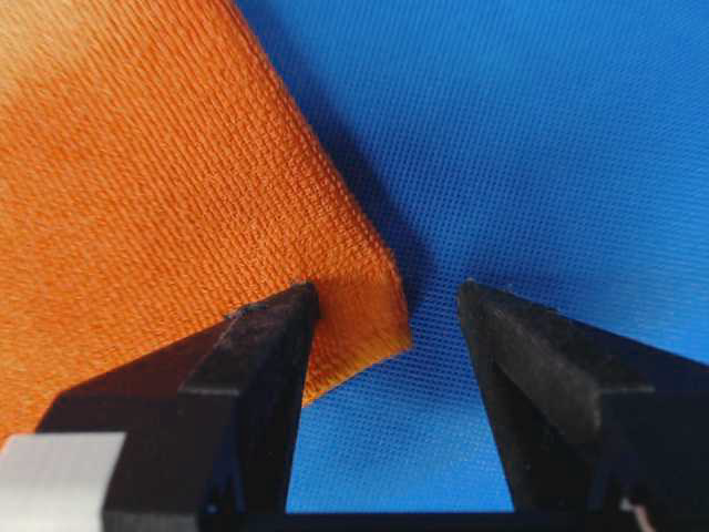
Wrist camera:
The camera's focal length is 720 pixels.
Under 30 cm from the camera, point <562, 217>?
Yes.
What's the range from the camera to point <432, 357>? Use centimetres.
That's 16.5 cm.
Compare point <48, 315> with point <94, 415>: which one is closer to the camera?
Point <94, 415> is closest.
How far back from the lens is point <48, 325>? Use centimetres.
Depth: 17.1 cm.
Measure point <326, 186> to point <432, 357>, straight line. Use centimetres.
Straight line: 4.7 cm.
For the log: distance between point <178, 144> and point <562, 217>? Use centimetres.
About 8.9 cm, straight-line.
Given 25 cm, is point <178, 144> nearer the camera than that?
Yes.
